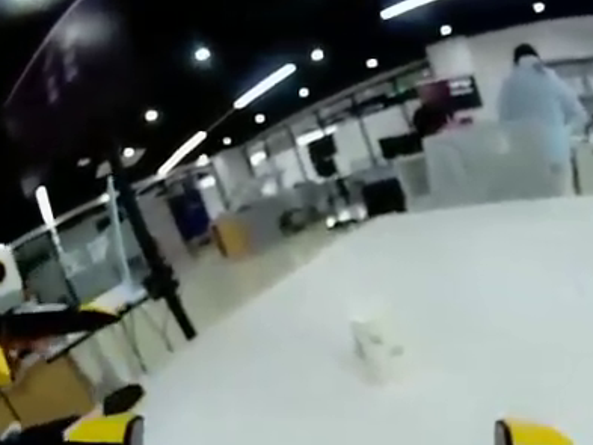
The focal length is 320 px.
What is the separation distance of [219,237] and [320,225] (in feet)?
5.741

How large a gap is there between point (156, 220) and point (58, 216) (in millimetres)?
1942

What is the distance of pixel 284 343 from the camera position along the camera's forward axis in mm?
494

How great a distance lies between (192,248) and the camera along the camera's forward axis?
552.4 cm

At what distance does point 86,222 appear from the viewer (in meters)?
5.029

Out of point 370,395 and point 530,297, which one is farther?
point 530,297

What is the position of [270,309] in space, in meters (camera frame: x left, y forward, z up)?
(0.055, 0.660, -0.184)

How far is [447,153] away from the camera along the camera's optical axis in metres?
0.995

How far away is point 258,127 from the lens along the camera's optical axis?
555.7cm

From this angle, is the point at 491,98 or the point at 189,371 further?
the point at 491,98

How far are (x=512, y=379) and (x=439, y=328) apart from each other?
145 mm

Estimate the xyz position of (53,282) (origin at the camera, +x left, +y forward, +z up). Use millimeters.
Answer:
(4342, 4437, -825)

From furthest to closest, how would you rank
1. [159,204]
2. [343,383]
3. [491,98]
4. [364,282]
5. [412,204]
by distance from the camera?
1. [159,204]
2. [491,98]
3. [412,204]
4. [364,282]
5. [343,383]

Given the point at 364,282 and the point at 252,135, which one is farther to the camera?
the point at 252,135

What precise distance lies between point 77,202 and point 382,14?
557.8 centimetres

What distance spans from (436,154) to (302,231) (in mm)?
4691

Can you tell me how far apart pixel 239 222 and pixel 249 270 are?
1.229m

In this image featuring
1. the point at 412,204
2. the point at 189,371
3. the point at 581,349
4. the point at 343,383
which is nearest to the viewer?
the point at 581,349

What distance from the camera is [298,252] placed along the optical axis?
4.450 metres

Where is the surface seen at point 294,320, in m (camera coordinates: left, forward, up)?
(0.003, 0.570, -0.180)

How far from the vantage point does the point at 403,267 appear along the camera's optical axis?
0.636 meters

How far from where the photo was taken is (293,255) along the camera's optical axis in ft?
14.380

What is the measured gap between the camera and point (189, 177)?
5412mm
